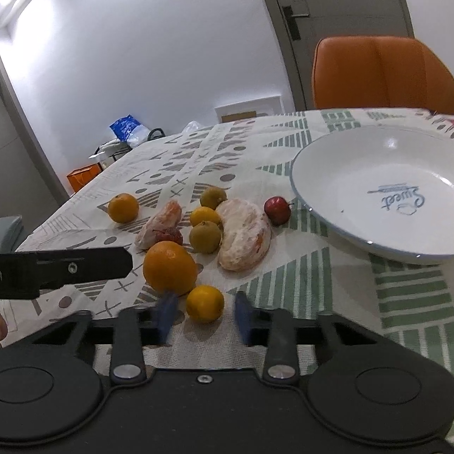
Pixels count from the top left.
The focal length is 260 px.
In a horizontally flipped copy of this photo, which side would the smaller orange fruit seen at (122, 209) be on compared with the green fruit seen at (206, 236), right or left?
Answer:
right
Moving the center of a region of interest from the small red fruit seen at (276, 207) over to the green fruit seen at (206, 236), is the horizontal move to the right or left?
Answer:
left
